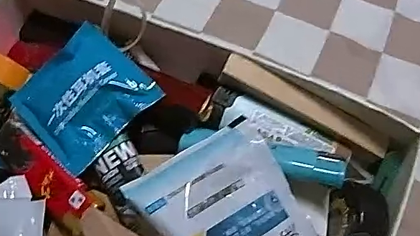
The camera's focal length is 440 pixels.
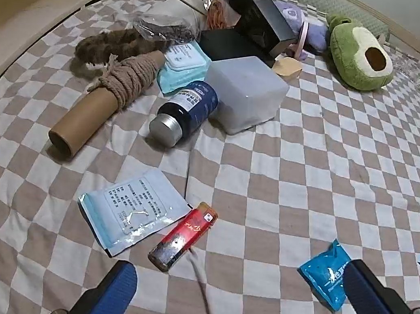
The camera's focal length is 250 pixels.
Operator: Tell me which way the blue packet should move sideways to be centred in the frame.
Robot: left
